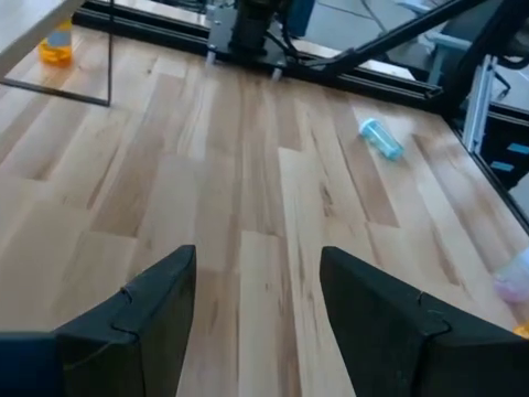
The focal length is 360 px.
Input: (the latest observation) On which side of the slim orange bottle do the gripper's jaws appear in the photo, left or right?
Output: right
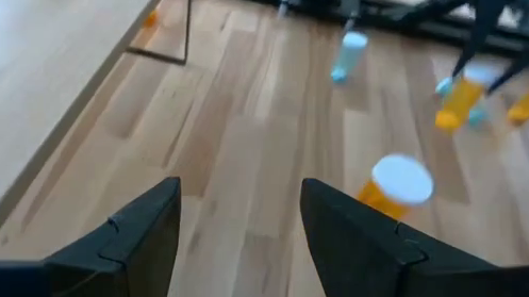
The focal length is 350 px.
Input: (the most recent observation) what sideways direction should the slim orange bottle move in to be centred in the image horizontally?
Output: left
